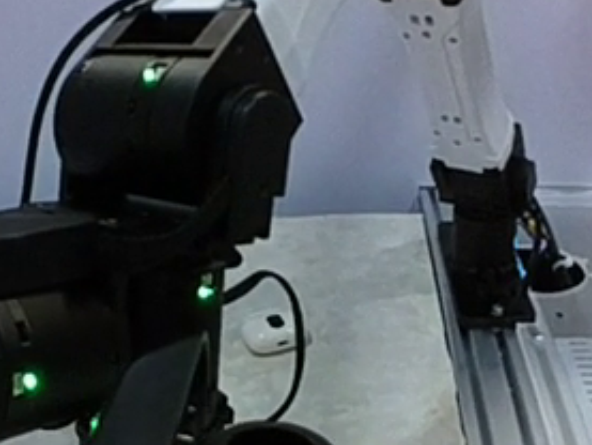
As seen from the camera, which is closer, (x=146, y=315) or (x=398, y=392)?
(x=146, y=315)

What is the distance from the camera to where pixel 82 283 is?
220 mm

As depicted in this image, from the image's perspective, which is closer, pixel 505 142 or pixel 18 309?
pixel 18 309

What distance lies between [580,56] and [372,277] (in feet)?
1.228

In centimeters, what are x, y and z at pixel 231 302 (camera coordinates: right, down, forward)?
(-6.0, 7.5, 67.4)

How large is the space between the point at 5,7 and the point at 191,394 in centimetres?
85.5

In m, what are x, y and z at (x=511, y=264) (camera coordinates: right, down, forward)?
(0.203, 0.036, 0.664)

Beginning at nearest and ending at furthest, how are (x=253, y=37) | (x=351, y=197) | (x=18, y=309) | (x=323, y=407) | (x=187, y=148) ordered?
(x=18, y=309), (x=187, y=148), (x=253, y=37), (x=323, y=407), (x=351, y=197)

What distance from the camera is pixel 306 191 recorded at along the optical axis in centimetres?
90.4

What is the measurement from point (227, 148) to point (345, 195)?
0.670 m

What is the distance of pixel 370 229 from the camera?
31.52 inches

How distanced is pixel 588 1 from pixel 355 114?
30.9 centimetres

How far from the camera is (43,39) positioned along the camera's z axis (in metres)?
0.841

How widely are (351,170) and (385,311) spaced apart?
11.24 inches

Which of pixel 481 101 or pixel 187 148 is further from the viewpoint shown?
pixel 481 101

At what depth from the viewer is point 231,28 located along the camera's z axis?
24.8cm

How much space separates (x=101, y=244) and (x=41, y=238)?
0.023m

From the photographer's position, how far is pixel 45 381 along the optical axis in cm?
19.9

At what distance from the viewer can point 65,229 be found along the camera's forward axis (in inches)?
8.30

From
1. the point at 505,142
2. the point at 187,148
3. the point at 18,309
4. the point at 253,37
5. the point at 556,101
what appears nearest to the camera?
the point at 18,309

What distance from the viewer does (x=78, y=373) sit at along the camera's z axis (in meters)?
0.209

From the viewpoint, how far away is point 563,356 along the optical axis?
1.848ft

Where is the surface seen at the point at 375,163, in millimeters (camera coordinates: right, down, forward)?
(96, -72, 884)
